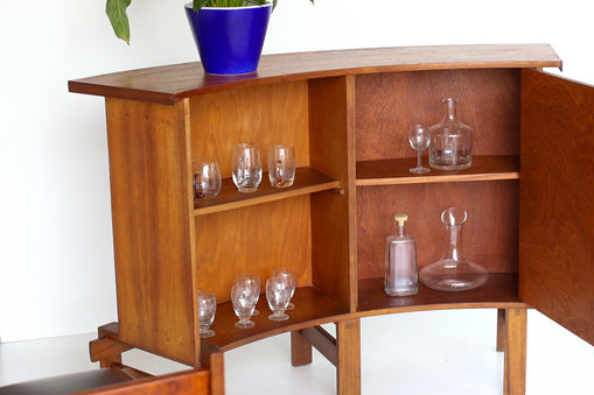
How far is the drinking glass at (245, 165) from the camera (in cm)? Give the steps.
Endpoints: (247, 143), (247, 193)
Physical size ≈ 15.3 cm
Size in pixels = 193 − 143 = 50 px
Focal length ≈ 1010 px
Depth = focal length × physical size ÷ size in pixels = 1010 × 15.3 ÷ 50 = 309.1 cm
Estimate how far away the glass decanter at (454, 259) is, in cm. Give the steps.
Endpoints: (453, 207), (453, 291)
Physical size ≈ 29.8 cm
Size in pixels = 291 − 207 = 84 px
Depth = focal length × physical size ÷ size in pixels = 1010 × 29.8 ÷ 84 = 358.3 cm
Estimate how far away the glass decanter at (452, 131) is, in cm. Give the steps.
Endpoints: (451, 98), (449, 170)
Physical size ≈ 24.3 cm
Size in pixels = √((451 − 449)² + (170 − 98)²) = 72 px
Depth = focal length × physical size ÷ size in pixels = 1010 × 24.3 ÷ 72 = 340.9 cm
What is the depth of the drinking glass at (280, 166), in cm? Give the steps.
Endpoints: (282, 144), (282, 188)
Physical size ≈ 13.8 cm
Size in pixels = 188 − 144 = 44 px
Depth = focal length × physical size ÷ size in pixels = 1010 × 13.8 ÷ 44 = 316.8 cm
